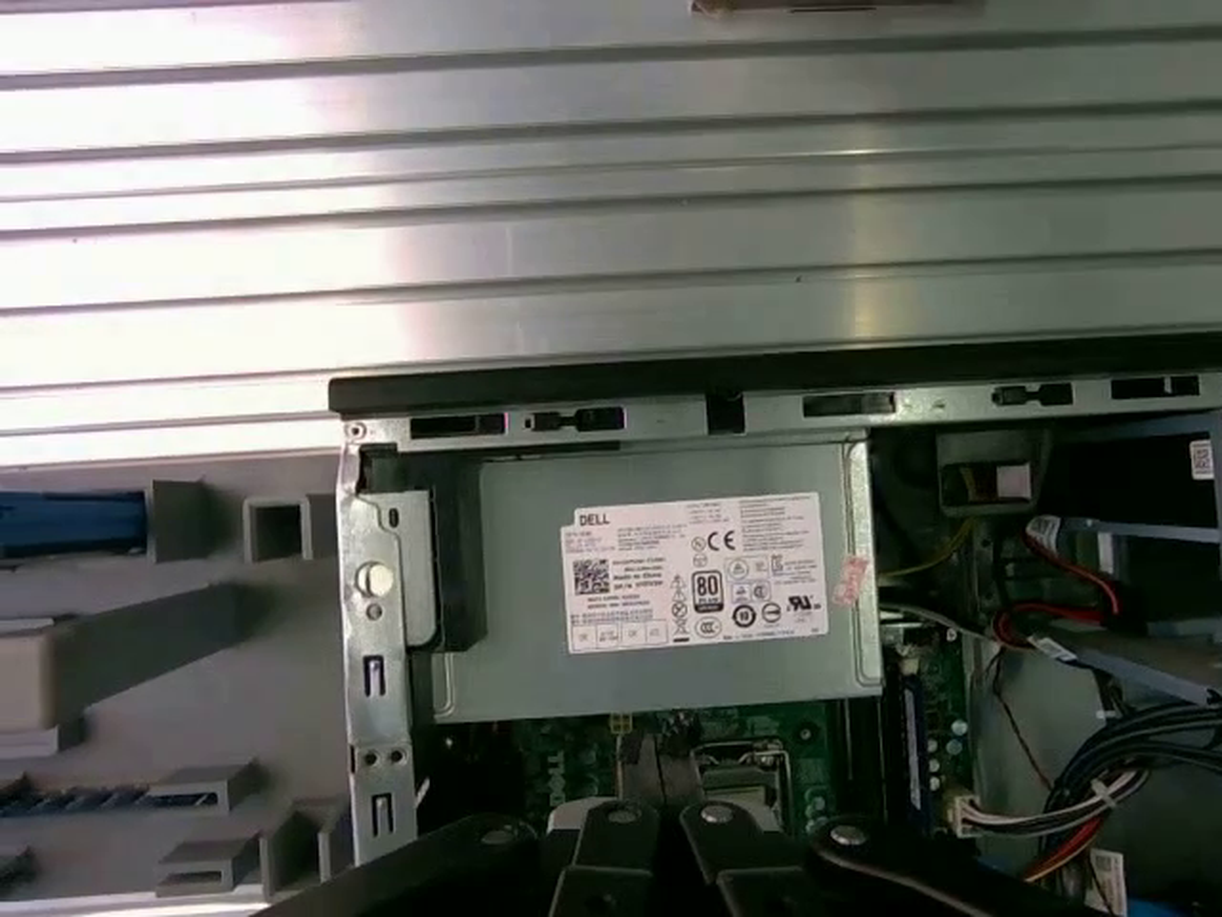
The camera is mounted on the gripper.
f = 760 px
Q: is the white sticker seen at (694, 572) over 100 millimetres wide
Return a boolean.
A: false
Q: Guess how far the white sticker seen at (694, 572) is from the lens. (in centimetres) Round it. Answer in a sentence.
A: Looking through the camera, the white sticker seen at (694, 572) is about 22 centimetres away.
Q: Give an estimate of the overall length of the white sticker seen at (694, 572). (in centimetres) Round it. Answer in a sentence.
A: Based on the photo, the length of the white sticker seen at (694, 572) is estimated at 8 centimetres.
